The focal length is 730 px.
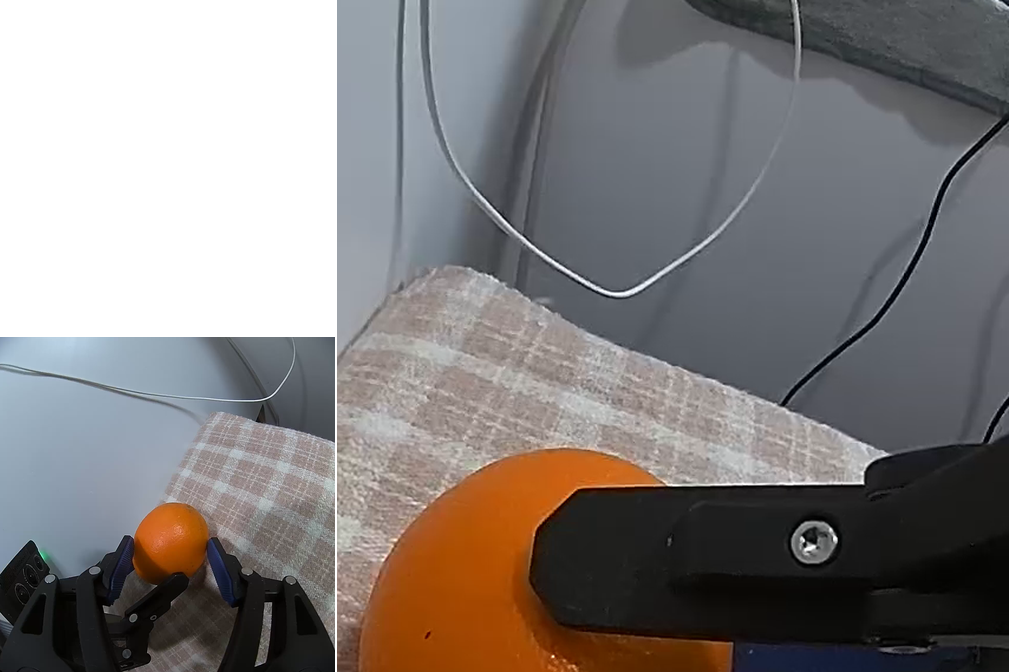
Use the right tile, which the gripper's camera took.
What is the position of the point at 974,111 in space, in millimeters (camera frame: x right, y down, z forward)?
(176, -137, 385)

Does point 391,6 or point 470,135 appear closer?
point 391,6

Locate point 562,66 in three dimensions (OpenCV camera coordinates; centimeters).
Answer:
(-5.6, -15.6, 39.4)

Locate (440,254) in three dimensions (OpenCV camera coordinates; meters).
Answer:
(-0.098, -0.037, 0.300)

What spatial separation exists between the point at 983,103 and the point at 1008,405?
211 mm

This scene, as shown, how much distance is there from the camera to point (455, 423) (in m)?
0.206

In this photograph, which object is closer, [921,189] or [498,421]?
[498,421]

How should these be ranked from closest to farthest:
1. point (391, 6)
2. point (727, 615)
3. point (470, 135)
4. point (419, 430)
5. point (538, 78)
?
point (727, 615)
point (391, 6)
point (419, 430)
point (470, 135)
point (538, 78)

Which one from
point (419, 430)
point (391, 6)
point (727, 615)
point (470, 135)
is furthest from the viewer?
point (470, 135)

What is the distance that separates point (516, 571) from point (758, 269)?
369 mm

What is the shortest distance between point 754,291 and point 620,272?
0.279 feet

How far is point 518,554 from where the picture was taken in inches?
3.98

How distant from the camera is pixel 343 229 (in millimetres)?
179

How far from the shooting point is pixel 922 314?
456 millimetres

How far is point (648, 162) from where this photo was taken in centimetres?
42.2

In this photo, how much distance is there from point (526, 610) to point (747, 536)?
0.039m

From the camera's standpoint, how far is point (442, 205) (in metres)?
0.278

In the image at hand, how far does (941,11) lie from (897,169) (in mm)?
101

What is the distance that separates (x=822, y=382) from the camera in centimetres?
48.8

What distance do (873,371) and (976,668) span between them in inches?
15.01

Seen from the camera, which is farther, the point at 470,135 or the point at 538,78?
the point at 538,78

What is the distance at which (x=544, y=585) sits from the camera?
0.090 meters

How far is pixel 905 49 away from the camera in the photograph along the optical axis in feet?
1.208
